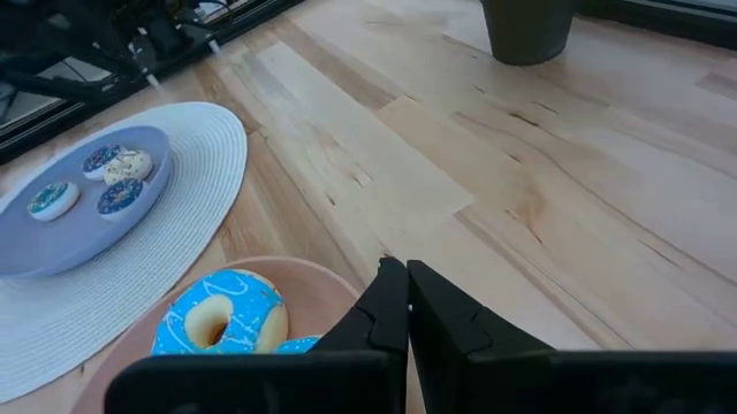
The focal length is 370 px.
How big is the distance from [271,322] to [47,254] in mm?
287

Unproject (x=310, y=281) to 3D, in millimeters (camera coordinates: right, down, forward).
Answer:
(-36, 44, 229)

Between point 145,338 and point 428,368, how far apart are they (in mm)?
230

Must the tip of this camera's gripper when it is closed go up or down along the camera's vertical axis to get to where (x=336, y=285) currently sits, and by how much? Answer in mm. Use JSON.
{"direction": "down", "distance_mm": 26}

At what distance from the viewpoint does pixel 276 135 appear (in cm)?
38.0

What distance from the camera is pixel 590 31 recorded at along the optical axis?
0.340 metres

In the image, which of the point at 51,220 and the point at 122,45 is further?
the point at 51,220

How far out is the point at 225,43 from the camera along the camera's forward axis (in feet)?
1.950

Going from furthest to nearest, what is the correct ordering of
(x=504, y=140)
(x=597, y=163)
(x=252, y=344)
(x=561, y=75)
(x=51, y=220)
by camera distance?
1. (x=51, y=220)
2. (x=561, y=75)
3. (x=504, y=140)
4. (x=597, y=163)
5. (x=252, y=344)

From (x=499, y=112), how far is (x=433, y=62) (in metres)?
0.113

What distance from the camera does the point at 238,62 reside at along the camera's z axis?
529 millimetres

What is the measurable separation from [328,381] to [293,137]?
0.352m

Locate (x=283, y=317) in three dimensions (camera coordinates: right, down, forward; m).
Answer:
(-0.049, 0.062, 0.213)

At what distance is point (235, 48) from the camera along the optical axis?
1.857 feet

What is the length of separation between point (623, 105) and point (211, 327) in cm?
31.8

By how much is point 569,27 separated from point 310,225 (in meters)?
0.277

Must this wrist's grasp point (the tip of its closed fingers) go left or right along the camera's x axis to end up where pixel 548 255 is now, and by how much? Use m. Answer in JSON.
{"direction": "right", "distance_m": 0.093}

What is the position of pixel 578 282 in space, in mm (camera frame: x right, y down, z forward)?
(113, 40, 201)

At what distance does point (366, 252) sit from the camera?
25.5 cm

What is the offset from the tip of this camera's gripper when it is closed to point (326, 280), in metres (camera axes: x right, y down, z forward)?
(-0.036, 0.023, 0.112)

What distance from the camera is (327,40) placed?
489 millimetres

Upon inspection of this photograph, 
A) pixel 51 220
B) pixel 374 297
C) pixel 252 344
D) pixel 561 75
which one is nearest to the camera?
pixel 374 297

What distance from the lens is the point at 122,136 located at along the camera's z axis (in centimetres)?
43.2

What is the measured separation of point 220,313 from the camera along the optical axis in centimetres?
21.7

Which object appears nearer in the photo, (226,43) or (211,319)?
(211,319)

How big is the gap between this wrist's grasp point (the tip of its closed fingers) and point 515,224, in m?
0.150

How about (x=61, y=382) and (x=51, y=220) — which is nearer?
(x=61, y=382)
